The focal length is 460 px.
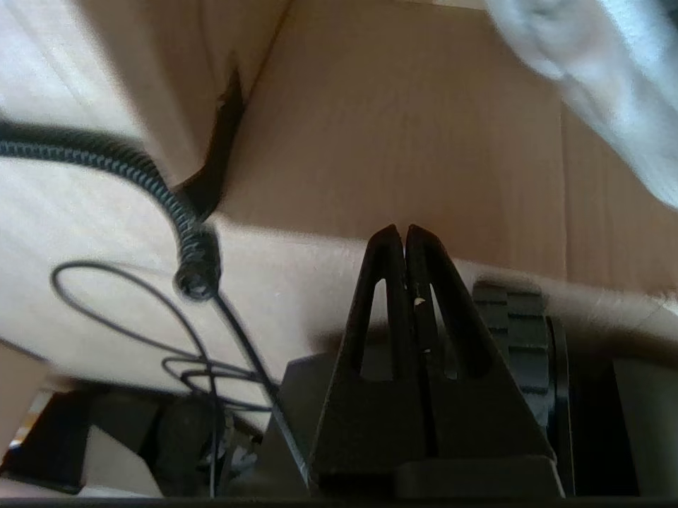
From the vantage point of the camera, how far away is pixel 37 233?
46.2 cm

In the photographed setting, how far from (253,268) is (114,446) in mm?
771

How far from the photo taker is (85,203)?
38.8 centimetres

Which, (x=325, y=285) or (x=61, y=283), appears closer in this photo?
(x=325, y=285)

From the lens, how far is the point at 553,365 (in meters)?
0.285

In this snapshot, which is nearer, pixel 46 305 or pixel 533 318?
pixel 533 318

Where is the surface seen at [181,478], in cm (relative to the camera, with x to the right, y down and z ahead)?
(-31.1, 44.6, 91.8)

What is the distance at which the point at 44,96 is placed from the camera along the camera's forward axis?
28.4 cm

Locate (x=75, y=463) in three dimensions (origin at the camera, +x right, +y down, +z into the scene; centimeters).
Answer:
(-53.4, 42.5, 94.7)

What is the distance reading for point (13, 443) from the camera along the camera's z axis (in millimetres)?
971

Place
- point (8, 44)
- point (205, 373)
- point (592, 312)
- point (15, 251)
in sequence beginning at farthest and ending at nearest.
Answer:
1. point (205, 373)
2. point (15, 251)
3. point (592, 312)
4. point (8, 44)

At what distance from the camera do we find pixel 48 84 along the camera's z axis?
274mm

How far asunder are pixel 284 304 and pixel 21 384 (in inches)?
31.19

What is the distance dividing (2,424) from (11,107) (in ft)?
2.872

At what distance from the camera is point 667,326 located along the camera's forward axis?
14.07 inches

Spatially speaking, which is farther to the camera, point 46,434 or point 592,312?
point 46,434

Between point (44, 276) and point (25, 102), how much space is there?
1.124 ft

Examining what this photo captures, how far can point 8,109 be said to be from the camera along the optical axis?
302mm

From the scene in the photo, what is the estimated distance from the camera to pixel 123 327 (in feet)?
2.279

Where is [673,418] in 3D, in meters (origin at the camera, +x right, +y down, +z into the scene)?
(0.240, 0.118, 0.309)

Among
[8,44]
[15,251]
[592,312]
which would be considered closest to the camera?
[8,44]

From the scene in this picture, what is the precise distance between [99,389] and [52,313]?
0.444m

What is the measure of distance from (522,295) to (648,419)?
0.126m
